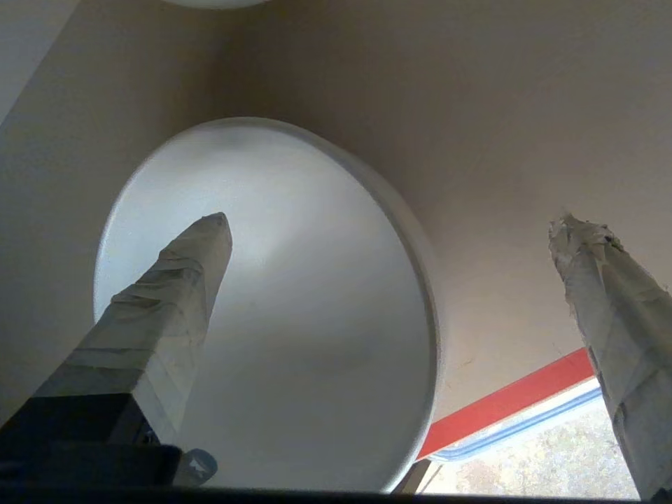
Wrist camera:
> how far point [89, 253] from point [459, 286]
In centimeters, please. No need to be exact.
Around 21 cm.
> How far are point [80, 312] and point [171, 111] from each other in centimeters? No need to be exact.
Straight line: 13 cm.
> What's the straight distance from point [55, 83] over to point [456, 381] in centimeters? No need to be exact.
About 26 cm apart.
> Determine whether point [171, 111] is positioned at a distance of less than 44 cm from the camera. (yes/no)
yes
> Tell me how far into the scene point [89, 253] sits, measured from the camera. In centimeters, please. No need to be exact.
Roughly 26 cm from the viewpoint.
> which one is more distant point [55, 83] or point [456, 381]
point [55, 83]
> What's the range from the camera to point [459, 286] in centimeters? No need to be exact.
Around 17 cm.
